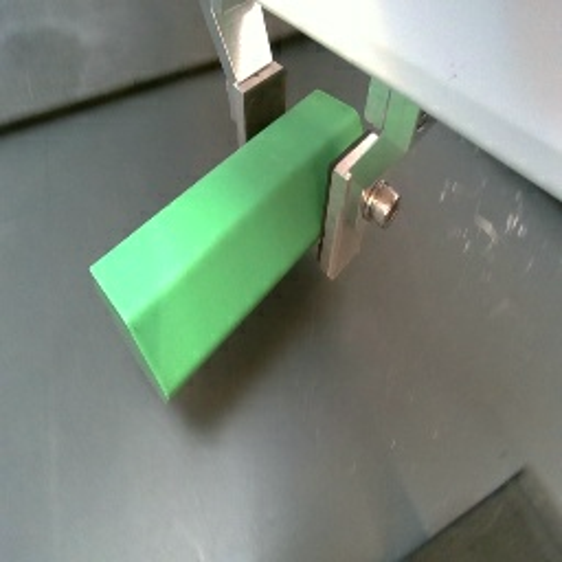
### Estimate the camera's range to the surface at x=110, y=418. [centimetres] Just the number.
13.2

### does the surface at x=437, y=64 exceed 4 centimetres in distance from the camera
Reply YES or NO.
YES

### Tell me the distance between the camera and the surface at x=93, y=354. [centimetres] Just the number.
14.6

